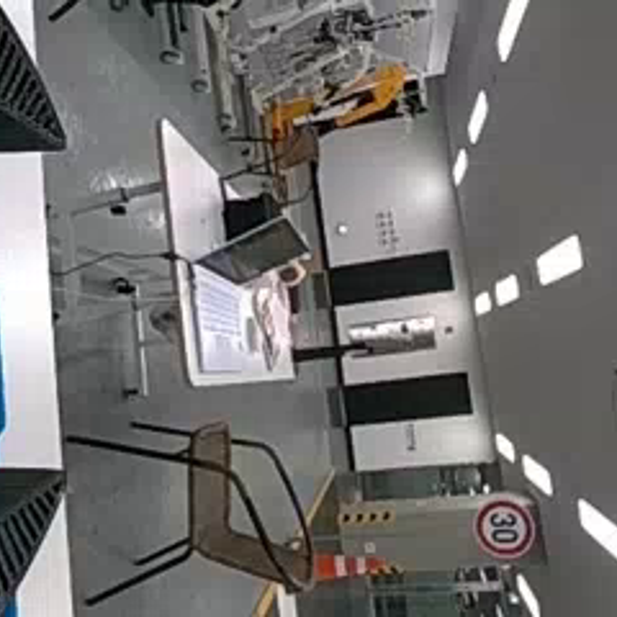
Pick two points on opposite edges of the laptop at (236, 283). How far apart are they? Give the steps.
Physical size ≈ 32.5 cm
Edges: (200, 348), (273, 218)
Size in pixels = √((273 - 200)² + (348 - 218)²) = 149 px
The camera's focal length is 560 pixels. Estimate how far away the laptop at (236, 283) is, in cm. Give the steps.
Depth = focal length · physical size / size in pixels = 560 · 32.5 / 149 = 122.1 cm
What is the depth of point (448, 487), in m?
8.43
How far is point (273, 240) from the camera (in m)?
1.31
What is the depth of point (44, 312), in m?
0.60
